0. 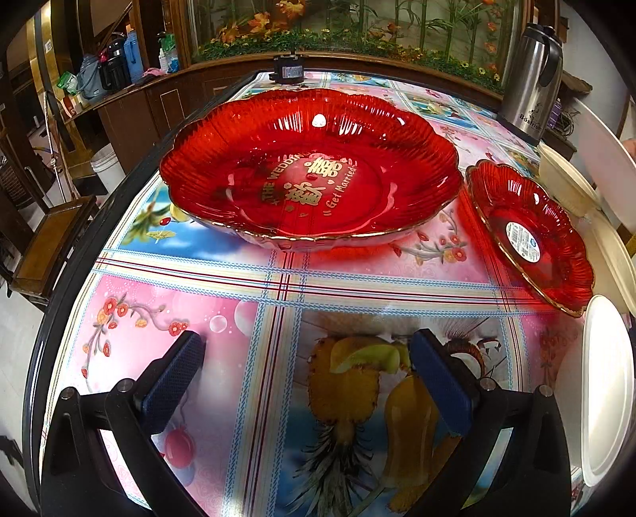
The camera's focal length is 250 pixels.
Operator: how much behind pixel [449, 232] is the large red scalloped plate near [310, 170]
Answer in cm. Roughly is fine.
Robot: 4 cm
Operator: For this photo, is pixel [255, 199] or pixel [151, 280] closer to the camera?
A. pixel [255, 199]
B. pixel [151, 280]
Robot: B
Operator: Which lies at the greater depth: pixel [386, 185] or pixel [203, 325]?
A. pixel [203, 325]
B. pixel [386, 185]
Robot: B
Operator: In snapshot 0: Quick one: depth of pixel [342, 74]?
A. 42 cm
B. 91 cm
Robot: A
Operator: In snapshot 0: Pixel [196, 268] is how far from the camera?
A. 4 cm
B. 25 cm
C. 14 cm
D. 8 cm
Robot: C
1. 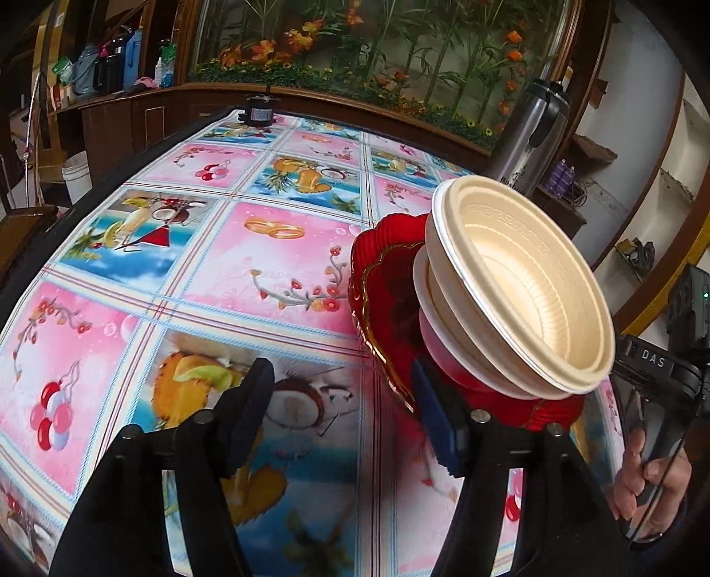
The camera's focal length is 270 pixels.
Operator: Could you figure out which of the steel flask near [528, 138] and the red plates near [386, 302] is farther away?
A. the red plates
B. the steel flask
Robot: B
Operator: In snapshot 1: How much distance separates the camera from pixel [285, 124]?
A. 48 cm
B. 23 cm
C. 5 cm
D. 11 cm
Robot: A
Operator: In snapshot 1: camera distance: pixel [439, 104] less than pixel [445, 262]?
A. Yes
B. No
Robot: B
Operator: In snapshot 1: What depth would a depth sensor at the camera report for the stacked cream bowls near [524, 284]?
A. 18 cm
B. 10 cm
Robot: A
